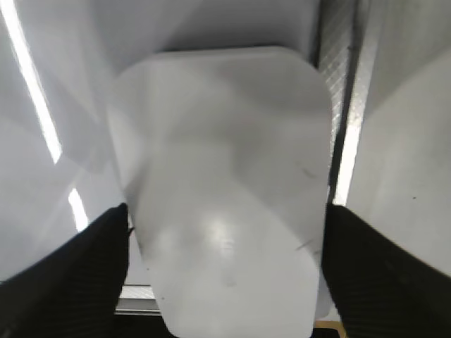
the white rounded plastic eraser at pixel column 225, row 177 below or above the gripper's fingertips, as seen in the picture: above
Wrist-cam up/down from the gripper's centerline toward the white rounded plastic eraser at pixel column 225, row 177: up
